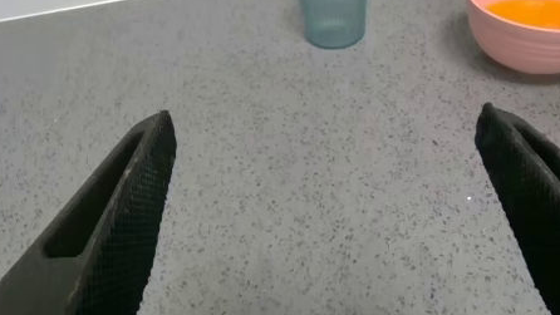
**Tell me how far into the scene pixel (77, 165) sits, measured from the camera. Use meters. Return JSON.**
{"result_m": 0.401}

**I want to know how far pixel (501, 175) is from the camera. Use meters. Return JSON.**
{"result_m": 0.108}

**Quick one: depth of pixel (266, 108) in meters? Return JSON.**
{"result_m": 0.411}

